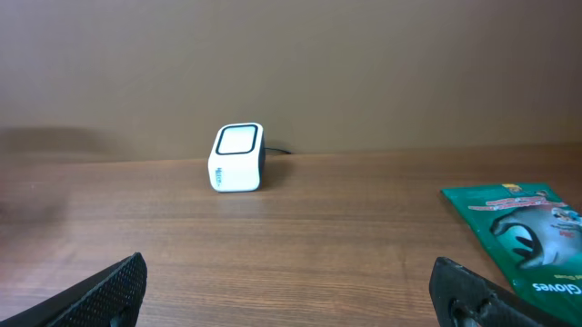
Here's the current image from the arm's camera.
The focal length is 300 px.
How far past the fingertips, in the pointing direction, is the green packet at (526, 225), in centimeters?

Roughly 21.3 cm

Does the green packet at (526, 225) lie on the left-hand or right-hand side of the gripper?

Right

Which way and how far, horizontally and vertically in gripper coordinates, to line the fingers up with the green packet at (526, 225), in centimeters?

Right 28.0 cm; down 14.0 cm

